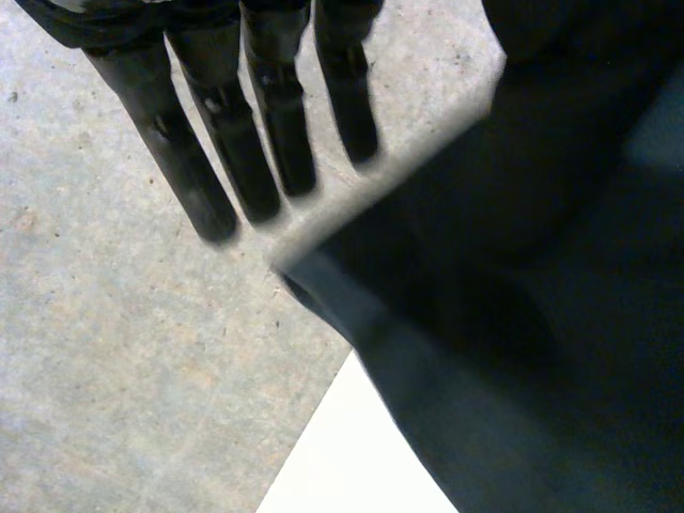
Q: is the spot at pixel <66, 453> behind the spot at pixel <366, 413> depth-wise
A: Yes
Q: Estimate depth: the spot at pixel <12, 191>. I need it in mm.
A: 473 mm
Q: what depth is the spot at pixel <177, 359> at
I need it in mm.
A: 511 mm
